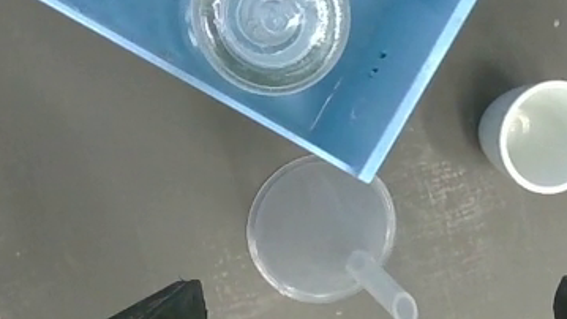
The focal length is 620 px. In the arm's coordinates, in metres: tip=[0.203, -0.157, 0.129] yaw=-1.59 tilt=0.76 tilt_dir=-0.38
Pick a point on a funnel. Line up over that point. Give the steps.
Funnel: at (321, 231)
Going straight down, the gripper lands at: (290, 218)
Error right in the image ≈ 0.013 m
Error up in the image ≈ -0.007 m
Image right, in the arm's axes = (cos(yaw), sin(yaw)) = (cos(-1.59), sin(-1.59)) = (-0.019, -1.000)
Image up, in the arm's axes = (-sin(yaw), cos(yaw)) = (1.000, -0.019)
Move = error right × image right + error up × image up = 0.013 × (-0.019, -1.000) + (-0.007) × (1.000, -0.019) = (-0.007, -0.013) m
New position = tip + move = (0.203, -0.157) + (-0.007, -0.013) = (0.196, -0.170) m
Length of the move = √((-0.007)² + (-0.013)²) = 0.015 m
Already lined up (within 0.02 m)? 0.015 < 0.02, so yes
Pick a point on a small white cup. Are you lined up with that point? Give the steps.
Small white cup: at (542, 131)
Going straight down, the gripper lands at: (290, 218)
Error right in the image ≈ 0.110 m
Error up in the image ≈ 0.034 m
Image right, in the arm's axes = (cos(yaw), sin(yaw)) = (cos(-1.59), sin(-1.59)) = (-0.019, -1.000)
Image up, in the arm's axes = (-sin(yaw), cos(yaw)) = (1.000, -0.019)
Move = error right × image right + error up × image up = 0.110 × (-0.019, -1.000) + 0.034 × (1.000, -0.019) = (0.032, -0.111) m
New position = tip + move = (0.203, -0.157) + (0.032, -0.111) = (0.235, -0.268) m
Length of the move = √(0.032² + (-0.111)²) = 0.116 m
Lined up (within 0.02 m)? 0.116 ≥ 0.02, so no
